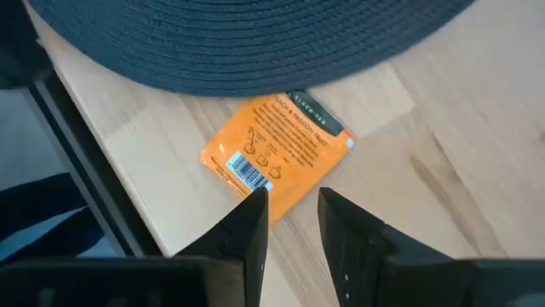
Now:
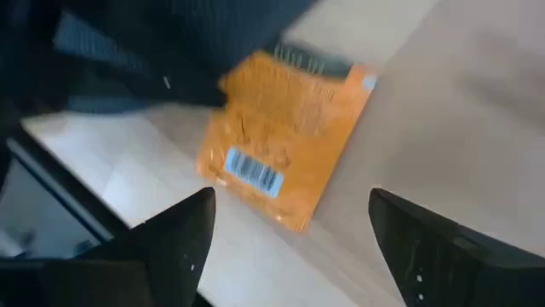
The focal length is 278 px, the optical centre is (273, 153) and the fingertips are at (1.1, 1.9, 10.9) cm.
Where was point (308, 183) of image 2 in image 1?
[288, 195]
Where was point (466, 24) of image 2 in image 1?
[423, 129]
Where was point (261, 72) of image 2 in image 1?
[280, 107]
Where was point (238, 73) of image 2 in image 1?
[262, 101]
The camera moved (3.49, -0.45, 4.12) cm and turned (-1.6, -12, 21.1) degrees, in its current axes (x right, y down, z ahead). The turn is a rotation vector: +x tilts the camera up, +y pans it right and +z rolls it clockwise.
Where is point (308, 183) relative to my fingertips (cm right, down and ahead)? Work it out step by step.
Match in image 1: (288, 195)
Lens distortion: small
Corrected for the turn = (288, 195) rotated by (1.6, 12, -21.1) degrees = (360, 169)
Shift in x = 360 - 308 = 52 px
Pixels from centre = 360 - 273 = 87 px
Depth = (focal length * move right - pixels from centre * move ahead) / shift = (278 * 3.49 - 87 * 4.12) / 52 = (970.22 - 358.44) / 52 = 611.78 / 52 = 11.8 cm
Right of the camera = (x - centre x) * depth / focal length = (308 - 273) * 11.8 / 278 = 1.5 cm
Down from the camera = (y - centre y) * depth / focal length = (183 - 153) * 11.8 / 278 = 1.3 cm
Offset = (right, down, depth) - fingertips = (1.5, 1.3, 11.8) - (1.1, 1.9, 10.9) = (0.4, -0.6, 0.9) cm
Between the fingers? maybe
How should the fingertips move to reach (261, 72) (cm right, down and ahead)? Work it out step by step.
Match in image 1: (280, 107)
Lens distortion: small
Corrected for the turn = (280, 107) rotated by (1.6, 12, -21.1) degrees = (319, 88)
Shift in x = 319 - 261 = 58 px
Pixels from centre = 319 - 273 = 46 px
Depth = (focal length * move right - pixels from centre * move ahead) / shift = (278 * 3.49 - 46 * 4.12) / 58 = (970.22 - 189.52) / 58 = 780.7 / 58 = 13.5 cm
Right of the camera = (x - centre x) * depth / focal length = (261 - 273) * 13.5 / 278 = -0.6 cm
Down from the camera = (y - centre y) * depth / focal length = (72 - 153) * 13.5 / 278 = -3.9 cm
Offset = (right, down, depth) - fingertips = (-0.6, -3.9, 13.5) - (1.1, 1.9, 10.9) = (-1.7, -5.8, 2.6) cm
Between the fingers? no
